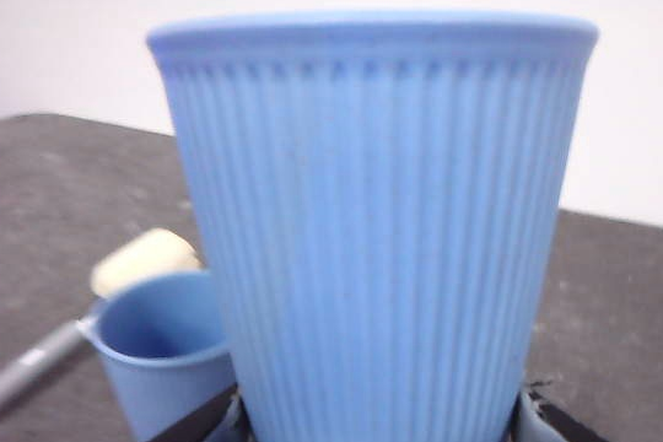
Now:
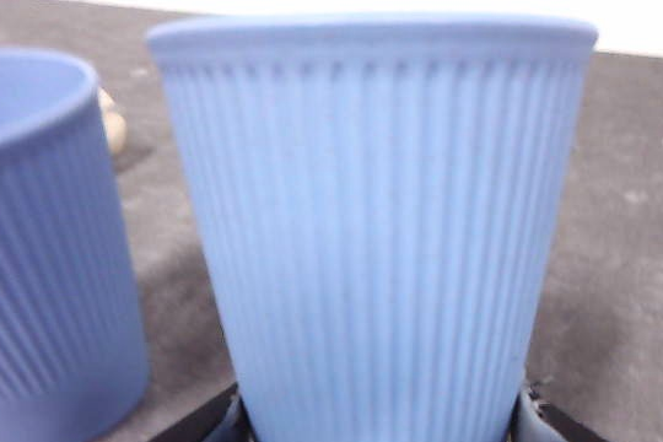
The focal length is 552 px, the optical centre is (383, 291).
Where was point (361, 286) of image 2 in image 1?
moved
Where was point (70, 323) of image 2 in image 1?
hidden
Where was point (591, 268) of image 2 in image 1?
hidden
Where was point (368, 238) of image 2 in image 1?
moved
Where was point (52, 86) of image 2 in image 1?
hidden
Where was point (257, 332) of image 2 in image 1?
moved
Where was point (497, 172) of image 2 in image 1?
moved
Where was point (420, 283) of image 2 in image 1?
moved
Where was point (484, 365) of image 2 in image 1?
moved
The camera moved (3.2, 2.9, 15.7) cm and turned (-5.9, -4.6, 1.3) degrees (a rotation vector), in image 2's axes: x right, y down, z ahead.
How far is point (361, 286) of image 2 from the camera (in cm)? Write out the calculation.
In image 1: it moved, so can't triangulate
Depth ≈ 8.0 cm
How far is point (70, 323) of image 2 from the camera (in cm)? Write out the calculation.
In image 1: hidden, so can't triangulate
Depth ≈ 15.0 cm
